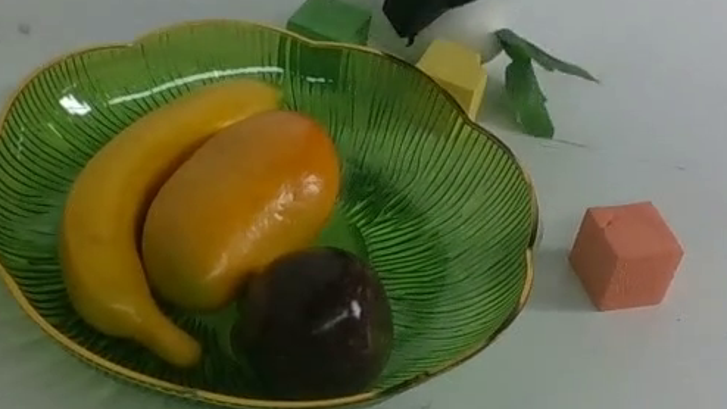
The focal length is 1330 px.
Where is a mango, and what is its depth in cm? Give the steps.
Position in the image: (245, 202)
Edge pixels: (145, 273), (330, 141)
Span in pixels = √((330 − 145)² + (273 − 141)²) = 227 px
Physical span ≈ 9.8 cm
Depth = focal length × physical span ÷ span in pixels = 1330 × 9.8 ÷ 227 = 57.4 cm
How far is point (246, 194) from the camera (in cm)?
54.8
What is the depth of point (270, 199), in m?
0.549
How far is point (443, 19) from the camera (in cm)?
67.7
